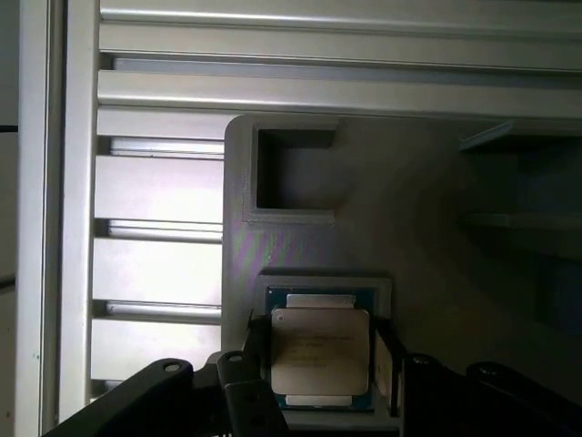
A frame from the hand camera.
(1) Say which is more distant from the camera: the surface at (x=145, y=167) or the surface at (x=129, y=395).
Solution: the surface at (x=145, y=167)
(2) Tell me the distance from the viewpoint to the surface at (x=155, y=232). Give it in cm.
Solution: 17.4 cm
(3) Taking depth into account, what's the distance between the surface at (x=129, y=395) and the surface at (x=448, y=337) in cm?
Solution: 13.9 cm
